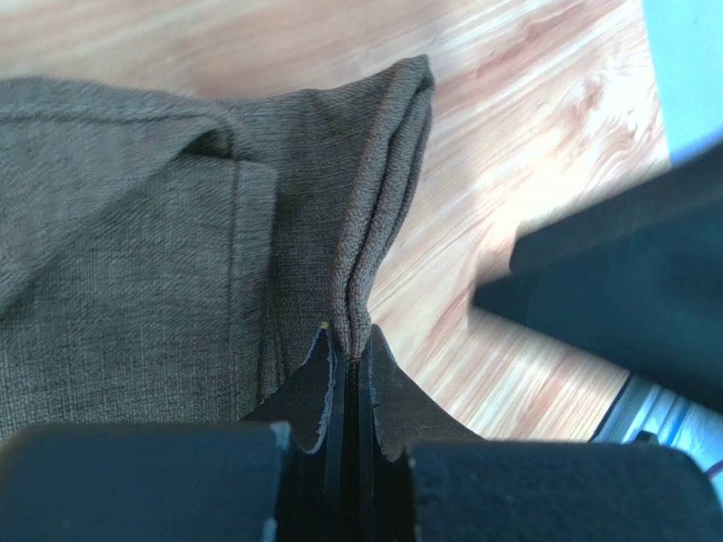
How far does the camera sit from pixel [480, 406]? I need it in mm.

roughly 259 mm

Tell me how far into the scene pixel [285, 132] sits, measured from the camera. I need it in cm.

roughly 16.2 cm

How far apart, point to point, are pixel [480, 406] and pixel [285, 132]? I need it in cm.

roughly 17.6 cm

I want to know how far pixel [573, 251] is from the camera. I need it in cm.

roughly 9.6 cm

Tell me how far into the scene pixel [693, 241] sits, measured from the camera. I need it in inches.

roughly 3.4 in

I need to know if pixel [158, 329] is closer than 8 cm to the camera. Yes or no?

no

